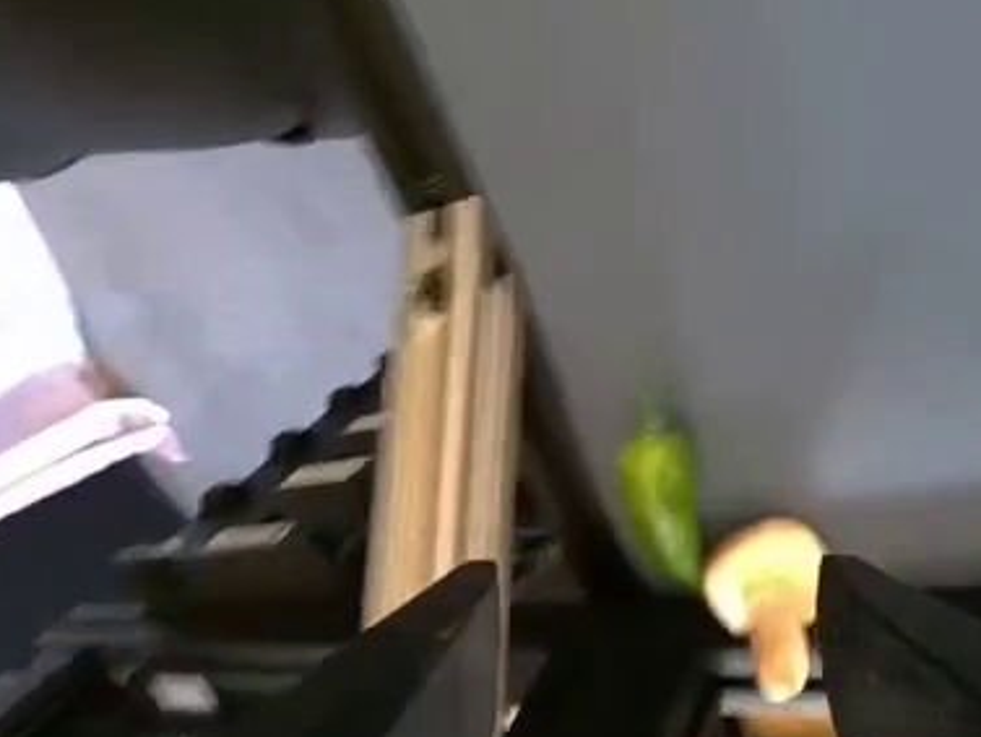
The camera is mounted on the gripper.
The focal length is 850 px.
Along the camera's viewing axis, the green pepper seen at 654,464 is 20.1 cm out.
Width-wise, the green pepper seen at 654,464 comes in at 1.7 cm.
